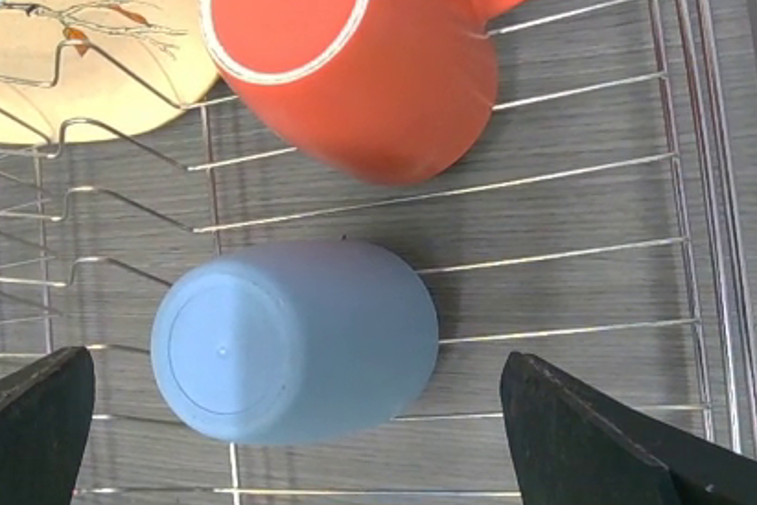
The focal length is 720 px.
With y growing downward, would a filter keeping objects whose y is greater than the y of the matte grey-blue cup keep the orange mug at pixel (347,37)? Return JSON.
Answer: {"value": "no"}
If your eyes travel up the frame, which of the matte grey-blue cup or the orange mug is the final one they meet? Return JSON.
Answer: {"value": "the orange mug"}
